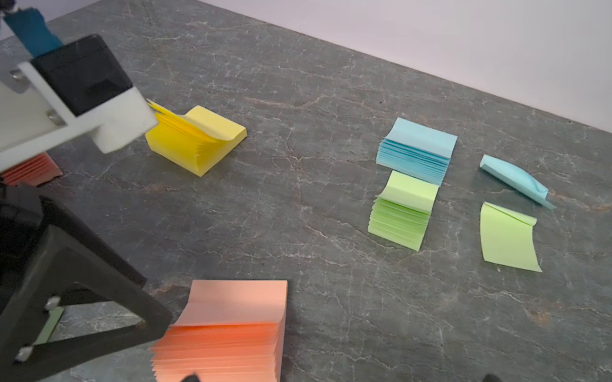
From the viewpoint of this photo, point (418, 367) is 21.9 centimetres away.
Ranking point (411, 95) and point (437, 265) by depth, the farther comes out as point (411, 95).
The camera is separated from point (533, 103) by 41.3 centimetres.
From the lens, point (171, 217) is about 31.9 centimetres away.
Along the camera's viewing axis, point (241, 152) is 37.5 centimetres out.
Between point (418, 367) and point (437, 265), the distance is 8.8 centimetres.
